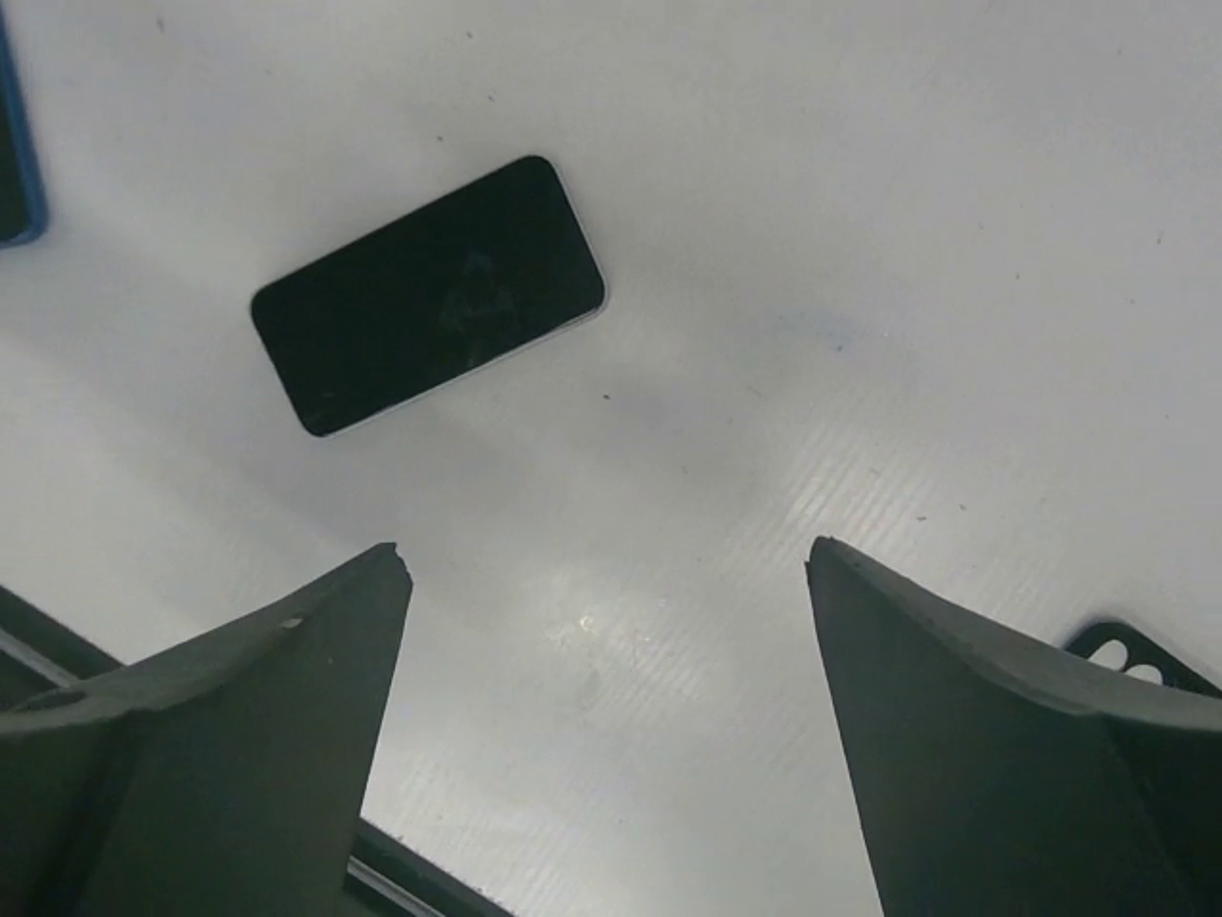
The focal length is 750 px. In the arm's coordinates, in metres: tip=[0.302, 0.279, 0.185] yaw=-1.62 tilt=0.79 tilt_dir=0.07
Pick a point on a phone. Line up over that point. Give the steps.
Phone: at (489, 268)
Going straight down, the gripper lands at: (660, 472)
Gap right in the image ≈ -0.069 m
Gap up in the image ≈ 0.085 m
Image right, in the arm's axes = (cos(yaw), sin(yaw)) = (cos(-1.62), sin(-1.62)) = (-0.049, -0.999)
Image up, in the arm's axes = (-sin(yaw), cos(yaw)) = (0.999, -0.049)
Move = gap right · image right + gap up · image up = -0.069 · (-0.049, -0.999) + 0.085 · (0.999, -0.049) = (0.088, 0.065) m
Goal = tip + move = (0.302, 0.279) + (0.088, 0.065) = (0.390, 0.344) m
Length of the move = √(0.088² + 0.065²) = 0.109 m
Lined up already (within 0.02 m)? 0.109 ≥ 0.02, so no
